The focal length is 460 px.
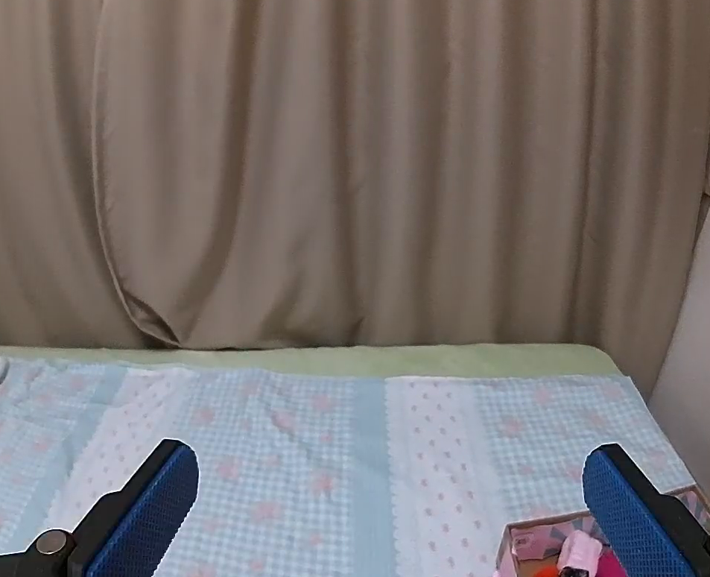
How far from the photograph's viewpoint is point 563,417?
0.814 m

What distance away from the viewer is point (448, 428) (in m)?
0.811

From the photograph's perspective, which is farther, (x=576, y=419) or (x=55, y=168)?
(x=55, y=168)

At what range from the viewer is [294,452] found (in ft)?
2.543

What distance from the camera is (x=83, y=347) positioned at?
1.088 meters

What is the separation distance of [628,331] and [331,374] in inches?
28.94

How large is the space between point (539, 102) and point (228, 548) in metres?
1.031

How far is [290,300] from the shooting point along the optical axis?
105.2cm

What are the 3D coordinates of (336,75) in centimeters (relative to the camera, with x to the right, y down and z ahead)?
(-4.5, -45.0, 89.6)

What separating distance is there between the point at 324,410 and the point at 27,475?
2.035 feet

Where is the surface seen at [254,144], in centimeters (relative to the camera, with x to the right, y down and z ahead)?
(-22.3, -31.8, 96.0)

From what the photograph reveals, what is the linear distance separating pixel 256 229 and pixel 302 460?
515 millimetres

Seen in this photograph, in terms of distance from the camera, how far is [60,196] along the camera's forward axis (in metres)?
0.976

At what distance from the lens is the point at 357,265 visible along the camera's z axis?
1079 millimetres

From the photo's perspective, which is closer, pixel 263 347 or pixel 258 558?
pixel 258 558

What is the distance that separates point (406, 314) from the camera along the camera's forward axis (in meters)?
1.087

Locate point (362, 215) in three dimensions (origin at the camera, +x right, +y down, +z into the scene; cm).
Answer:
(1.6, -16.7, 103.4)

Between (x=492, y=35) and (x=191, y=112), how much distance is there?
2.155ft

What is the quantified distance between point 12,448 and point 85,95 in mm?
833

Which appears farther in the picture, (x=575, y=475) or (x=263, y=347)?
(x=263, y=347)

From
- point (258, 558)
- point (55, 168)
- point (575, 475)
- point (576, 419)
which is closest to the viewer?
point (258, 558)

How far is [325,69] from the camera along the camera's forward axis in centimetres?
88.1

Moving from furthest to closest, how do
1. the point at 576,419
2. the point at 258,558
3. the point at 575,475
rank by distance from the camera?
1. the point at 576,419
2. the point at 575,475
3. the point at 258,558
